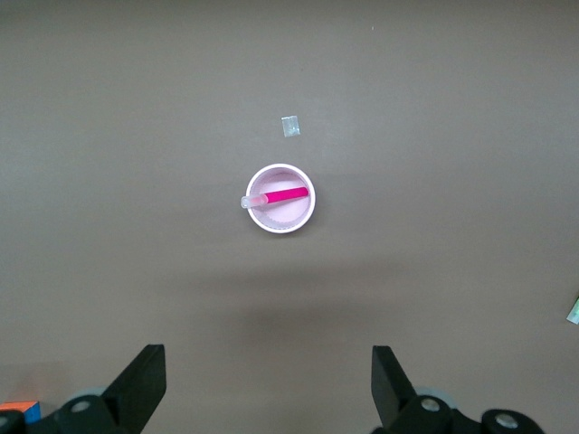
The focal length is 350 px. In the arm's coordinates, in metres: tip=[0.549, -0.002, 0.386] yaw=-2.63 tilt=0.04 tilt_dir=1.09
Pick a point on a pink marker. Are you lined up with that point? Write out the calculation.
Pink marker: pixel (251, 201)
Spot straight below the gripper: (293, 233)
Offset right in the picture ≈ -0.050 m
Offset up in the picture ≈ 0.057 m
Picture right, in the arm's axes = (cos(yaw), sin(yaw)) = (cos(-2.63), sin(-2.63)) = (-0.872, -0.490)
Picture up, in the arm's axes = (-sin(yaw), cos(yaw)) = (0.490, -0.872)
Move = offset right * picture right + offset up * picture up = -0.050 * (-0.872, -0.490) + 0.057 * (0.490, -0.872) = (0.072, -0.025) m
Target = tip + move = (0.549, -0.002) + (0.072, -0.025) = (0.621, -0.027) m
Length of the move = sqrt(0.072^2 + (-0.025)^2) = 0.076 m
Lined up (within 0.02 m)? 0.076 >= 0.02, so no
